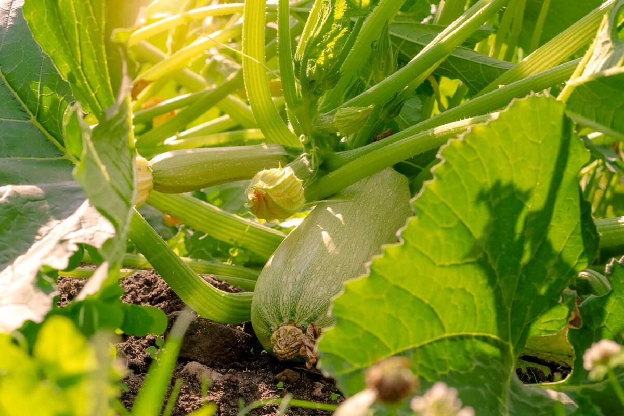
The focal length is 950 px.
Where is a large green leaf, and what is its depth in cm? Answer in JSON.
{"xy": [109, 180], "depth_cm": 68.0}
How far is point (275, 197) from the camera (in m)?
0.881
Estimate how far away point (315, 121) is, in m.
0.939
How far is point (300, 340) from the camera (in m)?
0.874
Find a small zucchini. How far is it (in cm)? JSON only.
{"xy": [324, 262], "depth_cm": 90.1}
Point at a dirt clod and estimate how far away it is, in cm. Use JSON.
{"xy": [212, 342], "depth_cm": 90.6}
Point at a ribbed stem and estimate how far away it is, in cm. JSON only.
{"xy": [467, 110], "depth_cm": 91.9}
